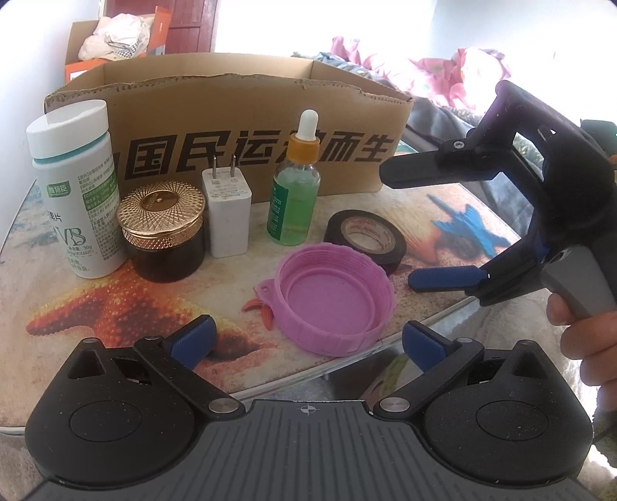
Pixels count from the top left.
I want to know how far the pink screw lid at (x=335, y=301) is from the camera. 167 millimetres.
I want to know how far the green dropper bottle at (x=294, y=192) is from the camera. 174 millimetres.
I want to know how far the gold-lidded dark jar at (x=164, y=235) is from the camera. 135 millimetres.
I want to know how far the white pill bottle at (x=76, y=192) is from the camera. 107 millimetres.
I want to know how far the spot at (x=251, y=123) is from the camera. 180 millimetres.
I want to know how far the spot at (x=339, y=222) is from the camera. 214 millimetres.
